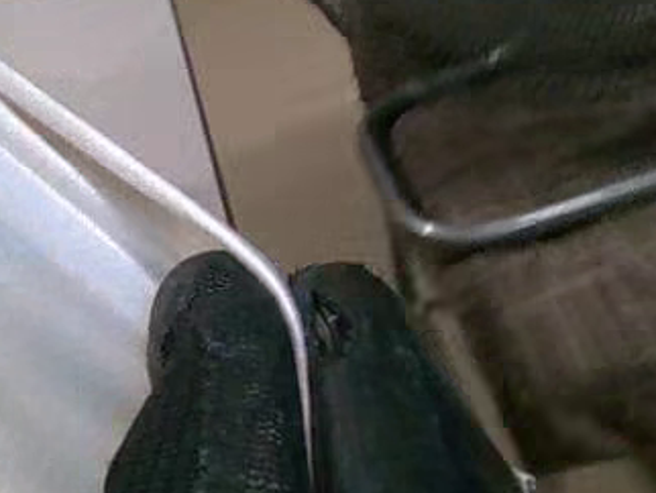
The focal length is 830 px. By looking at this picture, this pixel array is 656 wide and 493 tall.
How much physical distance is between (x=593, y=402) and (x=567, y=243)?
12.7 cm

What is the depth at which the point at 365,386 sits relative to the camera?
0.069 m

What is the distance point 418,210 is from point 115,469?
2.209ft

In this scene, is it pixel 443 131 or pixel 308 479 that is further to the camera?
pixel 443 131

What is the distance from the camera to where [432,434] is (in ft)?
0.215

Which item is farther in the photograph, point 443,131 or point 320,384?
point 443,131

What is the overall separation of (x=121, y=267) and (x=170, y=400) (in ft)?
0.116

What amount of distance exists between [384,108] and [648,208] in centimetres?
25.9

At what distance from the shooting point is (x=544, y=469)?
0.627 m

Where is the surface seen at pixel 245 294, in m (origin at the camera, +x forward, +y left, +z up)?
(0.080, 0.008, -0.005)

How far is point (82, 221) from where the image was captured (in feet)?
0.339

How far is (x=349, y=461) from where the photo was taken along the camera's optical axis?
0.064 meters

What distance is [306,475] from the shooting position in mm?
65

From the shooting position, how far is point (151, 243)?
9.9 centimetres

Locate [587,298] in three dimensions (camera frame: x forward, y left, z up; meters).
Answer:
(0.612, -0.180, -0.037)

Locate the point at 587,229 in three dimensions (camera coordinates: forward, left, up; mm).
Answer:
(662, -196, 13)

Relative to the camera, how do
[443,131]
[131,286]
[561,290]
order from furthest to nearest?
[443,131]
[561,290]
[131,286]

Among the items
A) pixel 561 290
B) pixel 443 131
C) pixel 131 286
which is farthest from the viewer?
pixel 443 131

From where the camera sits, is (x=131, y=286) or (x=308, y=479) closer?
(x=308, y=479)

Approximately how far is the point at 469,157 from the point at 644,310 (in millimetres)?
232

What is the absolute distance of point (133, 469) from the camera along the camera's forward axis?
0.211 feet

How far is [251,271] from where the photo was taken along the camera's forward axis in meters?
0.084
